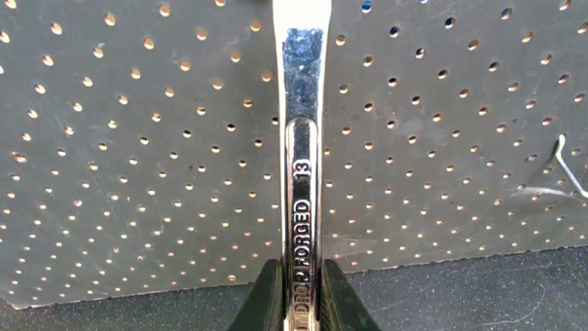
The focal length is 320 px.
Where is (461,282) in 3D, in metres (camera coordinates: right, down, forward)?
(0.134, 0.094, 0.251)

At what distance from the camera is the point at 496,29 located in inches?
5.86

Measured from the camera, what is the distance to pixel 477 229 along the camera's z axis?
239mm

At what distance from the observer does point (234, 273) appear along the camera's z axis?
264 millimetres

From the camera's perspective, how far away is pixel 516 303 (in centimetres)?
23.6

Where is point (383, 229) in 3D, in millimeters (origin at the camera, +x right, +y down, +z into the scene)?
(66, 48, 236)

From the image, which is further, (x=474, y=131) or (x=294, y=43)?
(x=474, y=131)

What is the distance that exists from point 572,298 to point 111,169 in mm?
337

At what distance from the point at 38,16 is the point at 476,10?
199mm

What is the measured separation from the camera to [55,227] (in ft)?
0.737

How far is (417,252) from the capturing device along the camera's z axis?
0.255 m

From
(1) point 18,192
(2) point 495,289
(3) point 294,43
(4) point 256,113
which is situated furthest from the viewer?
(2) point 495,289

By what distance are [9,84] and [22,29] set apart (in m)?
0.033

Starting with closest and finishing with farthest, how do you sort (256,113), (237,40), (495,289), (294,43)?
(294,43) < (237,40) < (256,113) < (495,289)

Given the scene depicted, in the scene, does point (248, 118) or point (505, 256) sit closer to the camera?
point (248, 118)

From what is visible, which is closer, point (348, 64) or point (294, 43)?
point (294, 43)

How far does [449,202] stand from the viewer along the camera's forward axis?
22.0 cm

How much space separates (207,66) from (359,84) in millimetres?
78

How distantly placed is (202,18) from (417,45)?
102 mm

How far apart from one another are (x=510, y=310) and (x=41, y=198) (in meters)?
0.341

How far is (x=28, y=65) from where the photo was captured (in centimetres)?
15.3

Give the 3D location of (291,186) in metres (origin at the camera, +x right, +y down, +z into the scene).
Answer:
(-0.001, 0.005, 0.082)

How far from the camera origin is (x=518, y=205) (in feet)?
0.737
